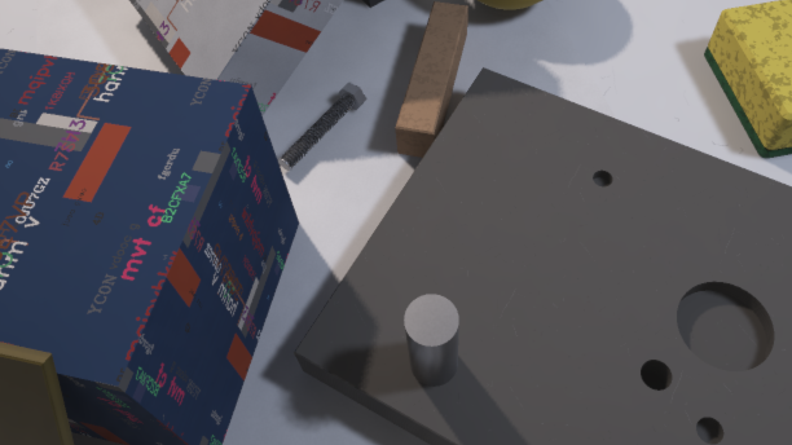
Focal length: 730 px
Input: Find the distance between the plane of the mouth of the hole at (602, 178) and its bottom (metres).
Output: 0.006
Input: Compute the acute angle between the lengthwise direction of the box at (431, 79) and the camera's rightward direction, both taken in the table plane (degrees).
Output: 76
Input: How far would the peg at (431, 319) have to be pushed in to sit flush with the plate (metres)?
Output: 0.041
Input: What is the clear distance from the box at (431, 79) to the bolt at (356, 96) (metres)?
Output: 0.022
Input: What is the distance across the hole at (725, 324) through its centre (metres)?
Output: 0.035
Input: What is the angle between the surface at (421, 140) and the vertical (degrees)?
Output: 0
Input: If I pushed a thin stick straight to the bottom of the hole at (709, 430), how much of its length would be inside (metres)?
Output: 0.006
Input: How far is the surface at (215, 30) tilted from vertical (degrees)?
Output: 51
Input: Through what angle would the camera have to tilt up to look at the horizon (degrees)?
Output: 61
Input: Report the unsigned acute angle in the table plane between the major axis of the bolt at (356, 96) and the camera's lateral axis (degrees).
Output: 52
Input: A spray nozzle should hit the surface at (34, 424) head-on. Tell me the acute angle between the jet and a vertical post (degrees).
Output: 63
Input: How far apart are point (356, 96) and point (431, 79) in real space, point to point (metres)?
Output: 0.038
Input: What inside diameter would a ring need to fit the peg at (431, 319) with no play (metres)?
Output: 0.018
